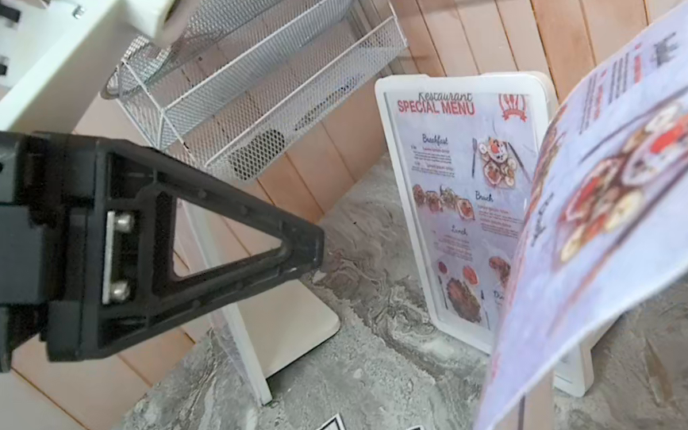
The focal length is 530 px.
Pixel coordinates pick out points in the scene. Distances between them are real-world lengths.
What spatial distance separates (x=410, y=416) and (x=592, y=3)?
0.455 meters

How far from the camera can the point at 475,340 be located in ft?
1.467

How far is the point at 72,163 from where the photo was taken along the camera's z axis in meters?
0.191

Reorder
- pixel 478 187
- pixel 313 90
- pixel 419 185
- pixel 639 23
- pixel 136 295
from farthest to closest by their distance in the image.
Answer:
pixel 313 90, pixel 639 23, pixel 419 185, pixel 478 187, pixel 136 295

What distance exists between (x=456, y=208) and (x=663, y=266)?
33.2cm

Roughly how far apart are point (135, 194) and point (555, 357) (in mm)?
156

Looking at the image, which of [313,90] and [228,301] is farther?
[313,90]

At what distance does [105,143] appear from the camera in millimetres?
190

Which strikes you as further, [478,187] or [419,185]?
[419,185]

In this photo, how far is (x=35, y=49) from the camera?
0.214 m

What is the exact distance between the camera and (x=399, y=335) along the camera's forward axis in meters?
0.523

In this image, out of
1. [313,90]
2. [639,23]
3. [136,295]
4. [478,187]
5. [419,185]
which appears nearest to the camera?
[136,295]

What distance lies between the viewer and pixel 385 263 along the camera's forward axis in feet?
2.039

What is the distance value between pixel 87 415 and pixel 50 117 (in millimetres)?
589

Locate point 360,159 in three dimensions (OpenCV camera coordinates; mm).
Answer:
(34, -84, 856)

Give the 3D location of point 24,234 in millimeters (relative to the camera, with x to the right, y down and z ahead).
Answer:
(-87, 5, 175)

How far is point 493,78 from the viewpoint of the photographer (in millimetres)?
315

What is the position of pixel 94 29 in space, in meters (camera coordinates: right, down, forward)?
(-0.082, -0.060, 0.204)

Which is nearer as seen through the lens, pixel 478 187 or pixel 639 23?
pixel 478 187

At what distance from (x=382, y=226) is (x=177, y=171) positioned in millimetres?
502

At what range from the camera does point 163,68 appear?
0.633 metres

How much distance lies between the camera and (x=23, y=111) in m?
0.198

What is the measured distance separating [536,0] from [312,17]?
0.900 ft
